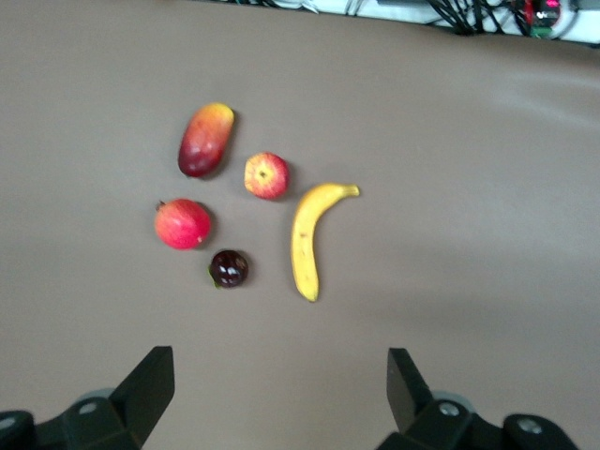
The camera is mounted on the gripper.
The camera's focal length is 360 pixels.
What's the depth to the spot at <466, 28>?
55.3 cm
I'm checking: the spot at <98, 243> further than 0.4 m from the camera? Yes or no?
yes
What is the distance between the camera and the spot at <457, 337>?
57.8 cm
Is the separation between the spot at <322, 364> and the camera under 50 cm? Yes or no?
no
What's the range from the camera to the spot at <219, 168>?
58.8 cm
